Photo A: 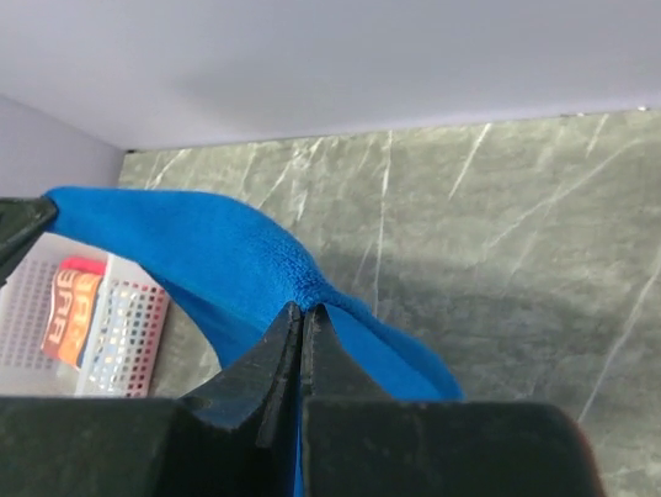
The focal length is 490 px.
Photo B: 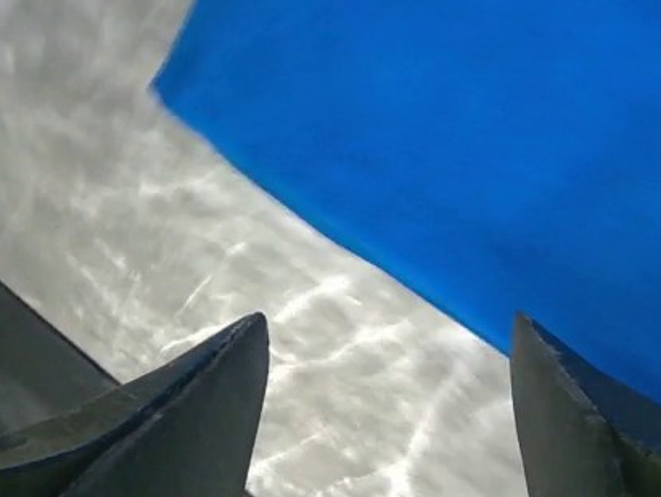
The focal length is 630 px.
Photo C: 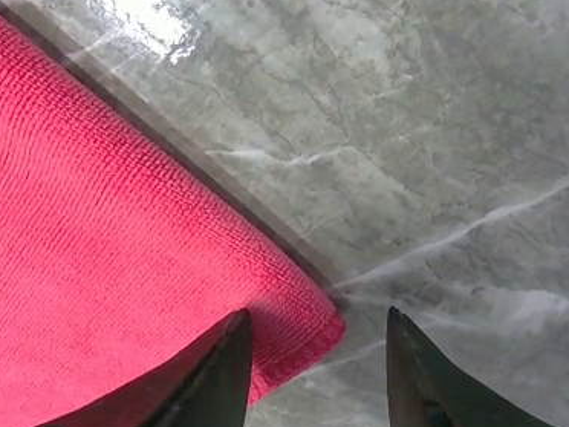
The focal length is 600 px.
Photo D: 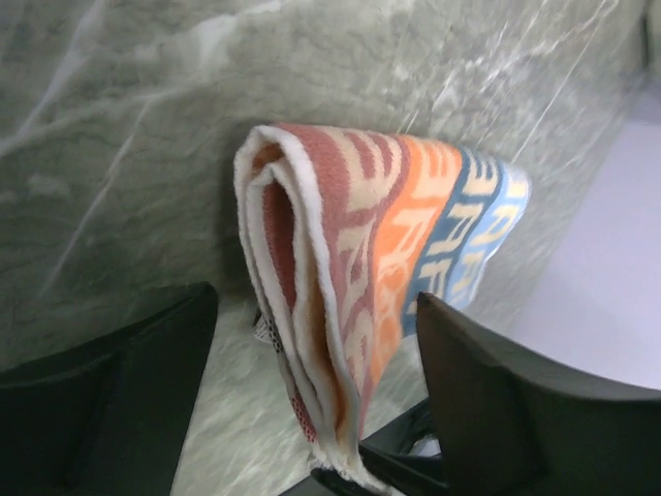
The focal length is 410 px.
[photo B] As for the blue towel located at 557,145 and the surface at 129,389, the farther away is the blue towel located at 557,145.
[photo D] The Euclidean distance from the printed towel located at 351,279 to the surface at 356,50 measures 0.08m.
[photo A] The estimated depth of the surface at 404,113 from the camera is 0.41m.
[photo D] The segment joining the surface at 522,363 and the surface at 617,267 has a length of 0.71m.
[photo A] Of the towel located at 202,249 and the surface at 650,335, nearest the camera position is the towel located at 202,249.
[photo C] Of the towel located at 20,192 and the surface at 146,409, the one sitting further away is the towel located at 20,192.
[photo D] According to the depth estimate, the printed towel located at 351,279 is 0.14m from the camera.
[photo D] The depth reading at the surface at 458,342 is 0.10m.
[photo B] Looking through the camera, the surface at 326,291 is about 0.28m away.
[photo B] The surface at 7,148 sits 0.33m from the camera.
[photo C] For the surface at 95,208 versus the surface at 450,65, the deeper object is the surface at 95,208.
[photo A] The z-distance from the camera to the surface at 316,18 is 0.30m.
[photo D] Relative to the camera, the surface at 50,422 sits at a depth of 0.06m.
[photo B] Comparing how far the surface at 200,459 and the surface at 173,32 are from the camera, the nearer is the surface at 200,459.
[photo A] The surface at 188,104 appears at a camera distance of 0.51m.
